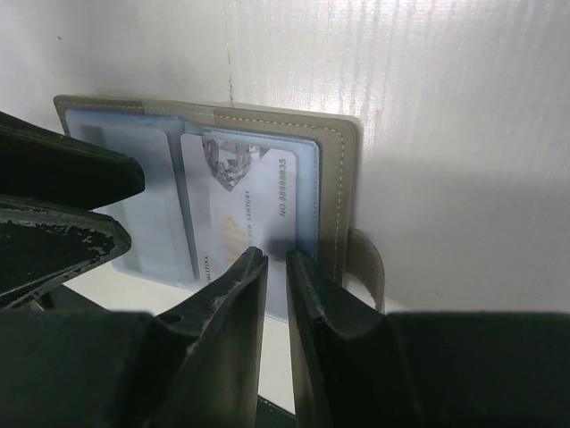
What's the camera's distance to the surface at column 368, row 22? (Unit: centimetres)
10.4 cm
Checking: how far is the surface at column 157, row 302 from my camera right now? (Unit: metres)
0.243 m
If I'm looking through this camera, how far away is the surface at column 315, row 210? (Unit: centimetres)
14.1 cm
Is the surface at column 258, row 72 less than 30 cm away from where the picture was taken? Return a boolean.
True
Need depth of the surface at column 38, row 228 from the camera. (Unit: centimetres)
11.2 cm
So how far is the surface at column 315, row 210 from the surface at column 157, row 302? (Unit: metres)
0.157 m
